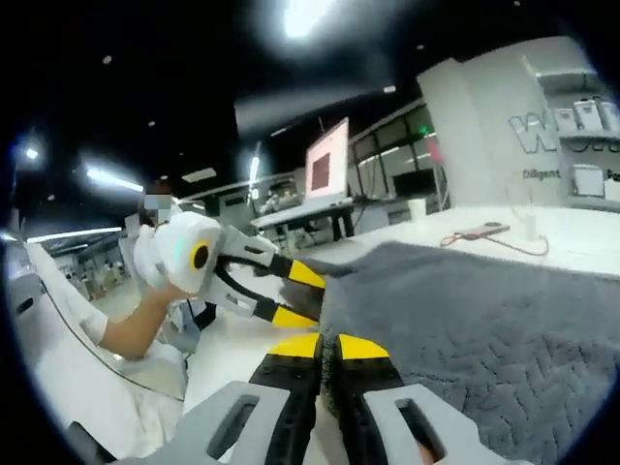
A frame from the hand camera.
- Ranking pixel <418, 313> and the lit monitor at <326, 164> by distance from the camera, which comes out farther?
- The lit monitor at <326, 164>
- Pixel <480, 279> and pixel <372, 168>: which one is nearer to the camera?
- Pixel <480, 279>
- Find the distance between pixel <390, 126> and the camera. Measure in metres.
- 3.66 meters
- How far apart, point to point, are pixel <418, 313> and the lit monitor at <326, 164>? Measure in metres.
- 0.56 meters
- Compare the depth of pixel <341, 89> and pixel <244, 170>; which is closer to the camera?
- Pixel <341, 89>
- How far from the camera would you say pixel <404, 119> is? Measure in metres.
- 3.29 meters
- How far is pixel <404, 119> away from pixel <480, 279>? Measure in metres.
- 4.17 meters
